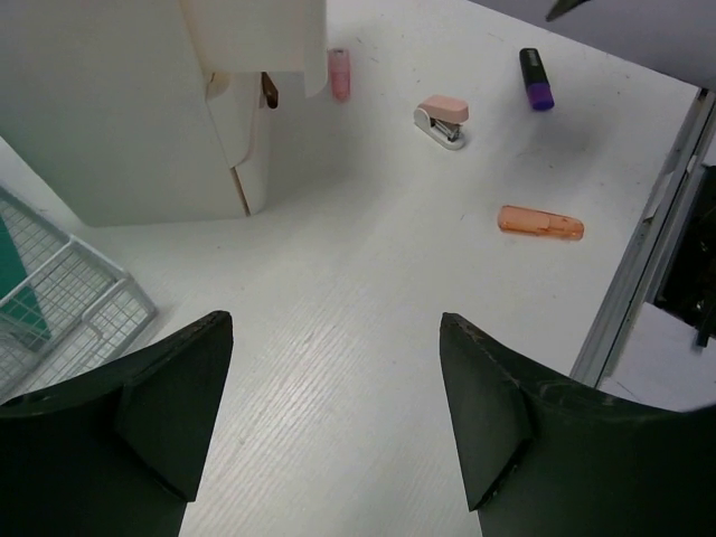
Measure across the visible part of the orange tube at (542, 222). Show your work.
Real size ≈ 8.7 cm
Opposite edges: (497, 217), (584, 228)
Apparent size = sqrt((584 - 497)^2 + (228 - 217)^2) = 88 px
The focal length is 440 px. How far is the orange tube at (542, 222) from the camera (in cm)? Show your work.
Distance = focal length * real size / apparent size = 440 * 8.7 / 88 = 43.5 cm
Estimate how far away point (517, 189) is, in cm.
47.6
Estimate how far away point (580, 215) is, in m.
0.460
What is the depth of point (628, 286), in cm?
42.2
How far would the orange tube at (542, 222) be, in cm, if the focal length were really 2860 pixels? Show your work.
Distance = focal length * real size / apparent size = 2860 * 8.7 / 88 = 282.7 cm
